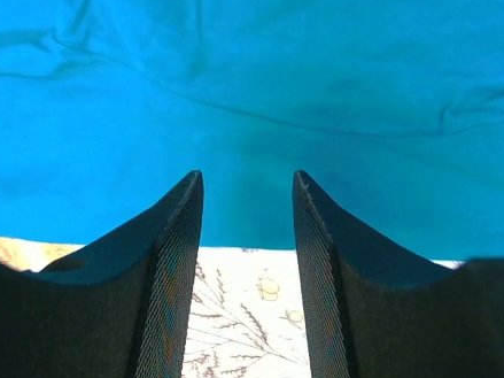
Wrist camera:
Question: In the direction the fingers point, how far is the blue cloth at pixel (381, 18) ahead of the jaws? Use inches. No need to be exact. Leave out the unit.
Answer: 2

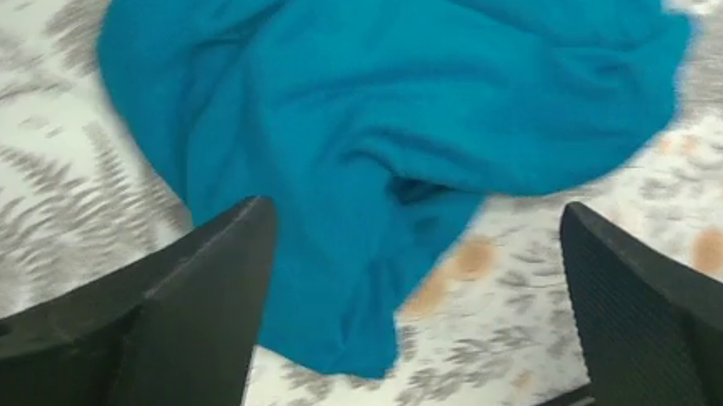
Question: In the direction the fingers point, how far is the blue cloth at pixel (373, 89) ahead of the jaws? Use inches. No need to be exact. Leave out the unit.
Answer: 6

